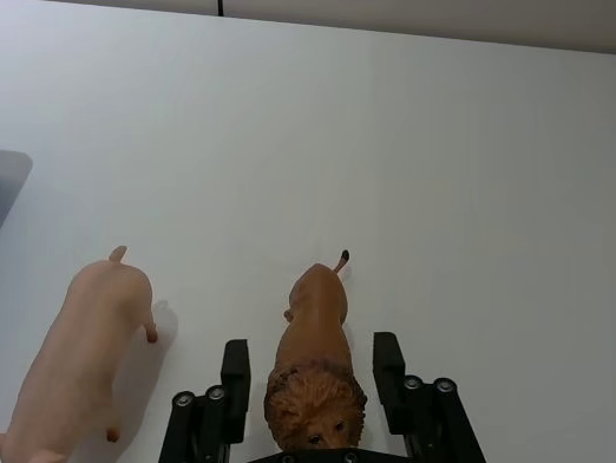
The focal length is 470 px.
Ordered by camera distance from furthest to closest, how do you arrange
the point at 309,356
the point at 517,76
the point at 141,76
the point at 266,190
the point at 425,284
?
1. the point at 517,76
2. the point at 141,76
3. the point at 266,190
4. the point at 425,284
5. the point at 309,356

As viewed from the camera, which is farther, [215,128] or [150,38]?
[150,38]

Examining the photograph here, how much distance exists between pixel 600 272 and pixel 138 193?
0.924 ft

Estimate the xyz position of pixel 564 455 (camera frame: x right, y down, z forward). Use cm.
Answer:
(11.5, 10.0, 20.8)

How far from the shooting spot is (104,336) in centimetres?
17.0

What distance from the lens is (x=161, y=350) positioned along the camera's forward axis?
0.716ft

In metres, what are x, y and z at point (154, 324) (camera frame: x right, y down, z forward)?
(-0.071, 0.043, 0.212)

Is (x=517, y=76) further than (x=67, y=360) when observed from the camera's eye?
Yes

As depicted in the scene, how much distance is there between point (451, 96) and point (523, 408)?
247 millimetres

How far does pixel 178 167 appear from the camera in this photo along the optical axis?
297mm

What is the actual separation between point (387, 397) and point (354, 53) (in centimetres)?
32.2

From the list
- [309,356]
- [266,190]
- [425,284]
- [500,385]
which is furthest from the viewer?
[266,190]

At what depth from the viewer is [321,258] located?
10.41 inches

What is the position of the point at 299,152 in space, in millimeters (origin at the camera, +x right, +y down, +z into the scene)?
(-6, -53, 317)

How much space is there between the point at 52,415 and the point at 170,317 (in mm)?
83

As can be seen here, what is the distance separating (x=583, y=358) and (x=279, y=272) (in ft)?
0.541

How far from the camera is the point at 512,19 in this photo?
0.420m

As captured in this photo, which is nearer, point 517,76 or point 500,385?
point 500,385

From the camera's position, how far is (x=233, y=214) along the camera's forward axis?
0.912 feet

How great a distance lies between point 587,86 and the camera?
405 millimetres

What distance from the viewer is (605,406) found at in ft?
0.738

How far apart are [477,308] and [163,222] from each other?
0.183 m

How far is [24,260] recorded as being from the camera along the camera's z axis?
0.240 m
